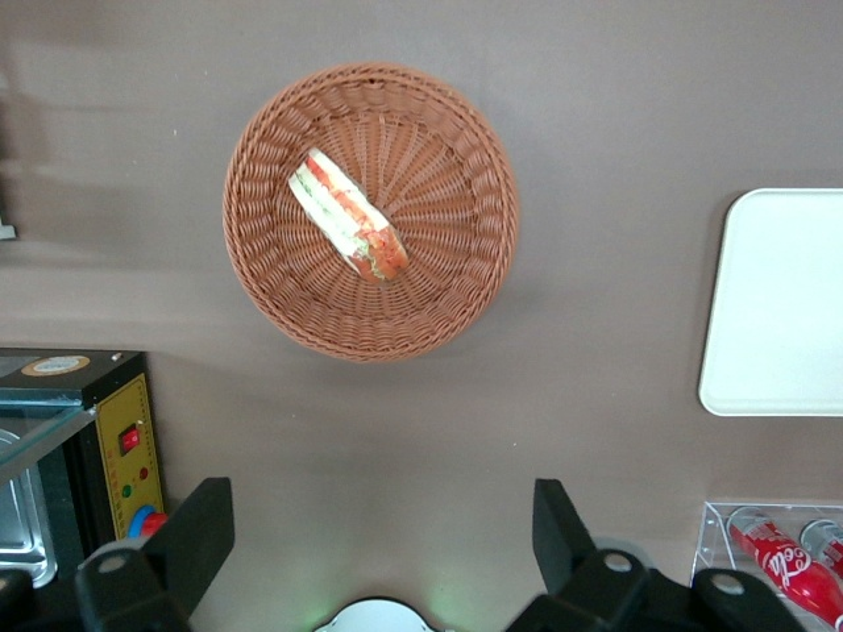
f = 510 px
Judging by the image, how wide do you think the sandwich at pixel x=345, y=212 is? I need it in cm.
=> about 4.8 centimeters
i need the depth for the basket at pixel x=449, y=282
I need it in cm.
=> about 56.0 centimeters
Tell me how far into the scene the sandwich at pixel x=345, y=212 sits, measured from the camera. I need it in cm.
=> about 45.7 centimeters
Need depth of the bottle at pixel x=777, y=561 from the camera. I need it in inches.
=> about 22.7 inches
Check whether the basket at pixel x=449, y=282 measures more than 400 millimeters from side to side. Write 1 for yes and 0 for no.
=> 0
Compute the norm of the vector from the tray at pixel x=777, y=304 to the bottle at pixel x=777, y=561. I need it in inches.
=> about 11.5 inches
